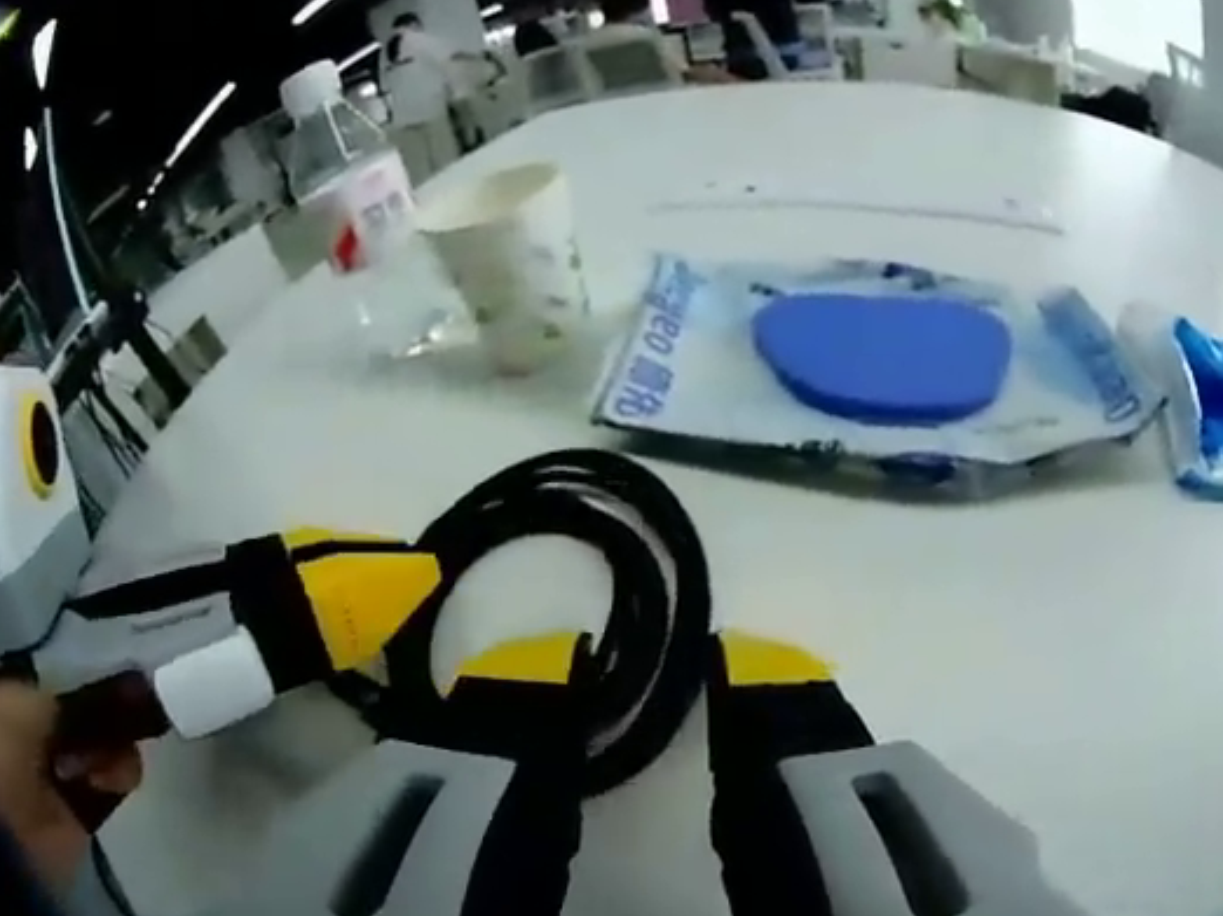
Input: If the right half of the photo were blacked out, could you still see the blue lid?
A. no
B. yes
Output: A. no
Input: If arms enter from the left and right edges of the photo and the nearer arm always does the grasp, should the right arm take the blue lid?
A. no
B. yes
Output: B. yes
